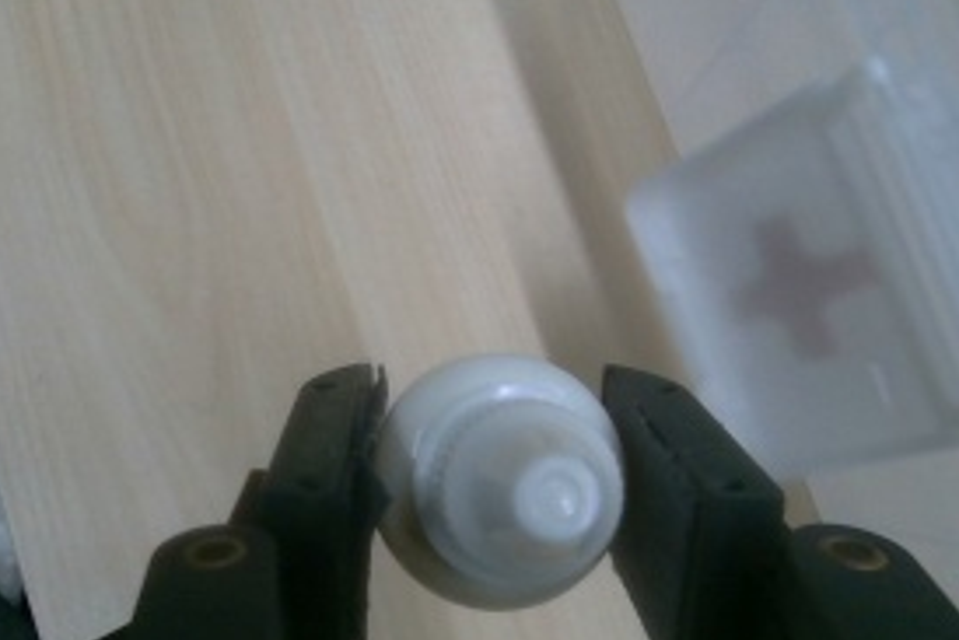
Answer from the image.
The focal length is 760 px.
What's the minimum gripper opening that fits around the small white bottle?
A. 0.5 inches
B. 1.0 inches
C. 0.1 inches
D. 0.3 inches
B
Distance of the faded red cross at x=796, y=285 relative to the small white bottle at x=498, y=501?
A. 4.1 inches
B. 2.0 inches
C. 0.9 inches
A
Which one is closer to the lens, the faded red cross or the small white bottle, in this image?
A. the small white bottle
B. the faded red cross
A
